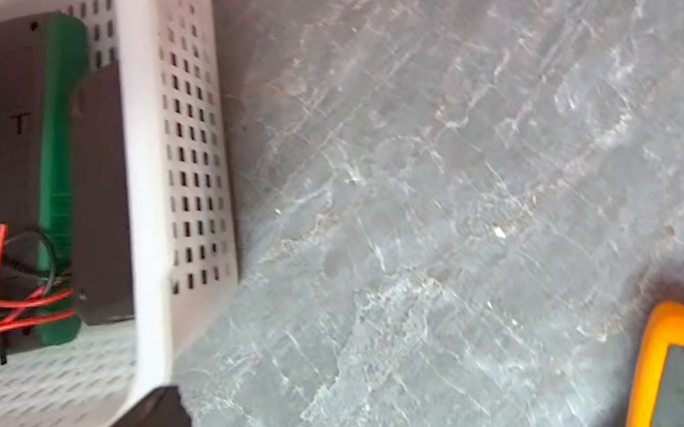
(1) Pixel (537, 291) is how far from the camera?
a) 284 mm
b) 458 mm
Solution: a) 284 mm
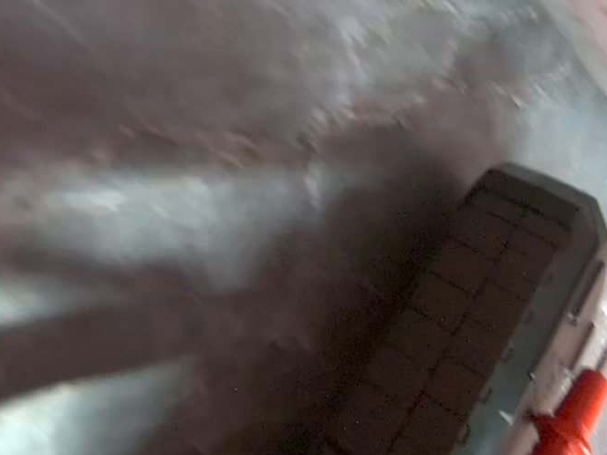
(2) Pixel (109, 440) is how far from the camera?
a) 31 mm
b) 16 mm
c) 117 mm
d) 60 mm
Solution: c) 117 mm
